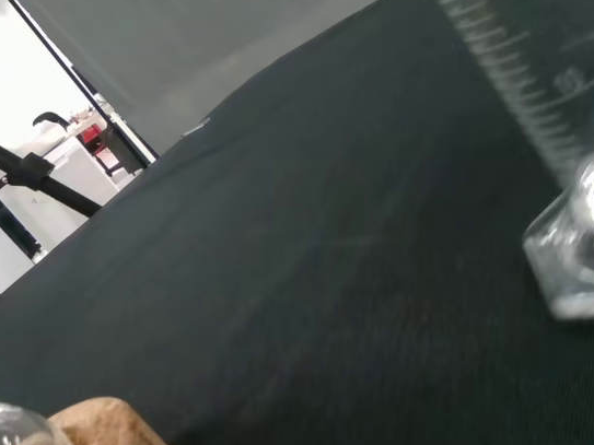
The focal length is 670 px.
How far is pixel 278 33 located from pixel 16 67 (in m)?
5.336

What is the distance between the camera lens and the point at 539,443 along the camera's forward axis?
0.121 m

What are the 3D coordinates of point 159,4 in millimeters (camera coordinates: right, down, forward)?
(-410, -650, 1993)

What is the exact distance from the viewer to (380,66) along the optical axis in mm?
475

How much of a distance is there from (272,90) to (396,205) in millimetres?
473

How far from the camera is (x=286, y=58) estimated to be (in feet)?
2.809

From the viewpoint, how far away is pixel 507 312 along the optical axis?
157mm

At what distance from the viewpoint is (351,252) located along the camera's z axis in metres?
0.238

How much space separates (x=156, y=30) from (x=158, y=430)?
201.4 centimetres

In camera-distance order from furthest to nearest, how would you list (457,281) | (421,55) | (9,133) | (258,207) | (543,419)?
(9,133)
(421,55)
(258,207)
(457,281)
(543,419)

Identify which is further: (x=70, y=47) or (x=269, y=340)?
(x=70, y=47)

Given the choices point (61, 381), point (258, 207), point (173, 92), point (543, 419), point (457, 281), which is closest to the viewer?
point (543, 419)

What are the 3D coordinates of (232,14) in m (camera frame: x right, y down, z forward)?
(-0.177, -0.572, 1.835)

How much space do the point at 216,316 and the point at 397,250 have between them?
0.085 metres

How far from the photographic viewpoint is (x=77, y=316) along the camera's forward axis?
395 mm

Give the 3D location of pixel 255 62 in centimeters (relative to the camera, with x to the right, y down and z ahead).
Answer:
(-11.9, -46.0, 191.4)

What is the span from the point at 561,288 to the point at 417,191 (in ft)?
0.327

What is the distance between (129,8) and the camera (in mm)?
2086

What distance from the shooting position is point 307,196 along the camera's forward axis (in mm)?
322

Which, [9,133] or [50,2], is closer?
[50,2]

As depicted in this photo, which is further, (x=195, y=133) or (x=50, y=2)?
(x=50, y=2)

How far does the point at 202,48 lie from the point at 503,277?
1939mm

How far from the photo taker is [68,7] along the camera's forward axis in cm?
226.7
